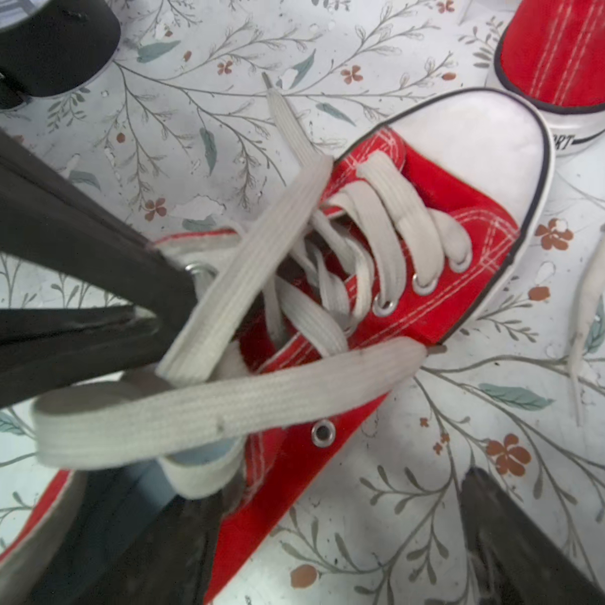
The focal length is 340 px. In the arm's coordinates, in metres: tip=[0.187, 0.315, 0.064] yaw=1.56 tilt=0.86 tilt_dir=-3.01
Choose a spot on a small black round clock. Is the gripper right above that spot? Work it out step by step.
Small black round clock: at (45, 45)
Spot straight below the gripper: (362, 474)
Error right in the picture: about -0.194 m
Error up in the picture: about 0.227 m
Picture right, in the arm's axes = (cos(yaw), sin(yaw)) = (cos(1.56), sin(1.56)) = (0.011, 1.000)
Picture up, in the arm's axes = (-sin(yaw), cos(yaw)) = (-1.000, 0.011)
Move = error right * picture right + error up * picture up = -0.194 * (0.011, 1.000) + 0.227 * (-1.000, 0.011) = (-0.229, -0.192) m
Target = tip + move = (0.187, 0.315) + (-0.229, -0.192) = (-0.042, 0.123) m
Distance to move = sqrt((-0.229)^2 + (-0.192)^2) = 0.299 m
Lined up (within 0.02 m)? 0.299 >= 0.02, so no
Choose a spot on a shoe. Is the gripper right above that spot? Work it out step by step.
Shoe: at (384, 248)
Spot straight below the gripper: (362, 474)
Error right in the picture: about 0.014 m
Error up in the picture: about 0.065 m
Picture right, in the arm's axes = (cos(yaw), sin(yaw)) = (cos(1.56), sin(1.56)) = (0.011, 1.000)
Picture up, in the arm's axes = (-sin(yaw), cos(yaw)) = (-1.000, 0.011)
Move = error right * picture right + error up * picture up = 0.014 * (0.011, 1.000) + 0.065 * (-1.000, 0.011) = (-0.065, 0.015) m
Target = tip + move = (0.187, 0.315) + (-0.065, 0.015) = (0.122, 0.330) m
Distance to move = sqrt((-0.065)^2 + 0.015^2) = 0.067 m
Lined up (within 0.02 m)? 0.067 >= 0.02, so no
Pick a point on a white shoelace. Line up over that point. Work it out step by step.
White shoelace: at (603, 263)
Spot straight below the gripper: (362, 474)
Error right in the picture: about 0.110 m
Error up in the picture: about 0.082 m
Picture right, in the arm's axes = (cos(yaw), sin(yaw)) = (cos(1.56), sin(1.56)) = (0.011, 1.000)
Picture up, in the arm's axes = (-sin(yaw), cos(yaw)) = (-1.000, 0.011)
Move = error right * picture right + error up * picture up = 0.110 * (0.011, 1.000) + 0.082 * (-1.000, 0.011) = (-0.081, 0.111) m
Target = tip + move = (0.187, 0.315) + (-0.081, 0.111) = (0.106, 0.426) m
Distance to move = sqrt((-0.081)^2 + 0.111^2) = 0.137 m
Lined up already (within 0.02 m)? 0.137 >= 0.02, so no
